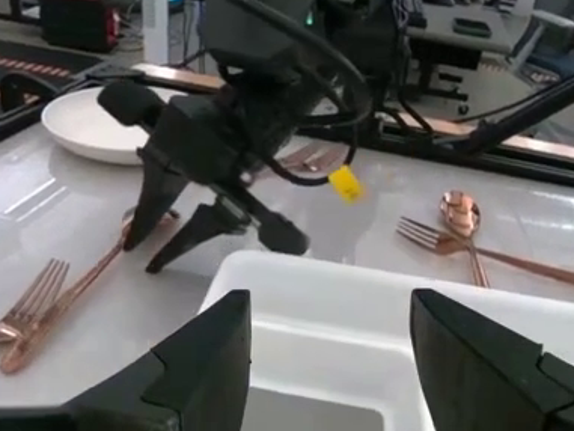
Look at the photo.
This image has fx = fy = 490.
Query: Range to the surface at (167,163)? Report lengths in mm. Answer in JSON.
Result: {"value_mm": 343}
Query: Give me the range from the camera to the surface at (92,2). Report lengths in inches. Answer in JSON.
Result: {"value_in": 138.7}
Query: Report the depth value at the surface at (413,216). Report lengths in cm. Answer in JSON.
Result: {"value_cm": 50.2}
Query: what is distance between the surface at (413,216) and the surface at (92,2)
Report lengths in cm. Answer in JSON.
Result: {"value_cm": 370.8}
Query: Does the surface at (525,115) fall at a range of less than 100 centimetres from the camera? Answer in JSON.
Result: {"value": true}
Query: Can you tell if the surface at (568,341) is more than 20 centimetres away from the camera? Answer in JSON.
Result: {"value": true}
